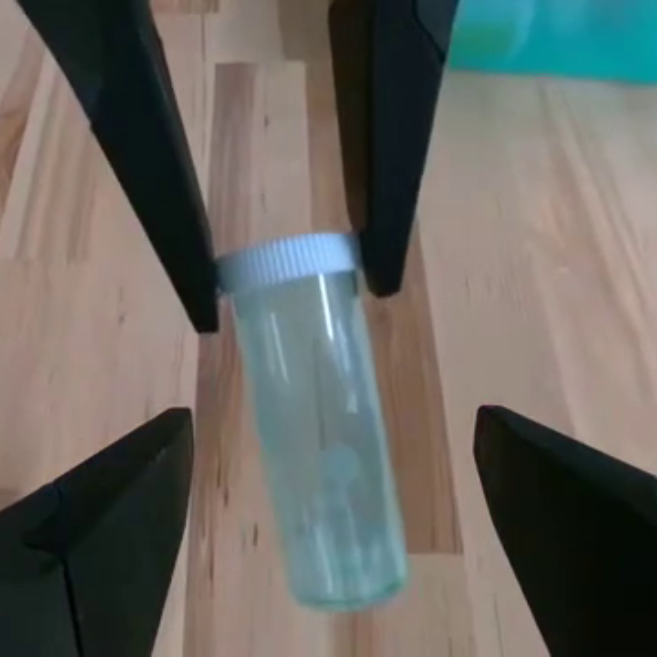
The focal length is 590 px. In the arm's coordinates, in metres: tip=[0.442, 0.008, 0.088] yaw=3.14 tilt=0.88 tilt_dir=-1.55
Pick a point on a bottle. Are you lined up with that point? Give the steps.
Bottle: pixel (292, 276)
Where the gripper would land if lowered vertically: (342, 428)
Gap right in the image ≈ -0.009 m
Gap up in the image ≈ 0.017 m
Image right, in the arm's axes = (cos(yaw), sin(yaw)) = (cos(3.14), sin(3.14)) = (-1.000, 0.002)
Image up, in the arm's axes = (-sin(yaw), cos(yaw)) = (-0.002, -1.000)
Move = gap right × image right + gap up × image up = -0.009 × (-1.000, 0.002) + 0.017 × (-0.002, -1.000) = (0.009, -0.017) m
Goal = tip + move = (0.442, 0.008) + (0.009, -0.017) = (0.451, -0.009) m
Distance to move = √(0.009² + (-0.017)²) = 0.019 m
Lined up (within 0.02 m)? 0.019 < 0.02, so yes
